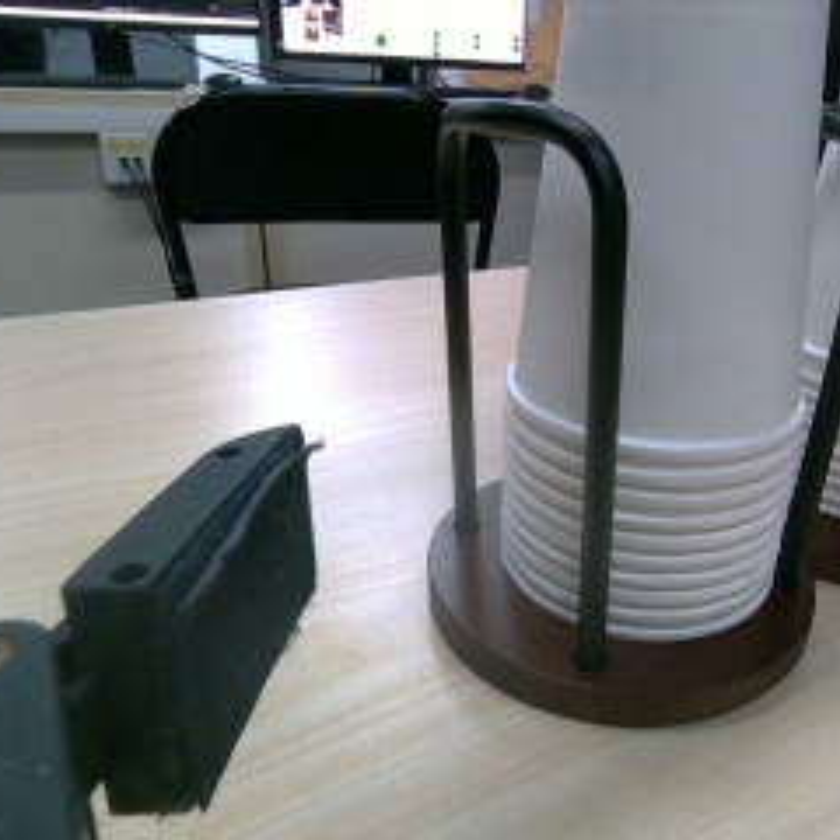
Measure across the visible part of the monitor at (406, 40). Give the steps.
Actual span ≈ 59.7 cm
Edges: (271, 40), (523, 40)
Span in the image = 523 - 271 = 252 px
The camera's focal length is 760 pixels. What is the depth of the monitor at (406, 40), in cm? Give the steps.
Depth = focal length × actual span / span in the image = 760 × 59.7 / 252 = 180.0 cm
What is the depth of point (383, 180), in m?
0.993
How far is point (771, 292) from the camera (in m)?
0.159
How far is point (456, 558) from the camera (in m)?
0.211
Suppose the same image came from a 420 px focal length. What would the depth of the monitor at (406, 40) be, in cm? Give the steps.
Depth = focal length × actual span / span in the image = 420 × 59.7 / 252 = 99.5 cm
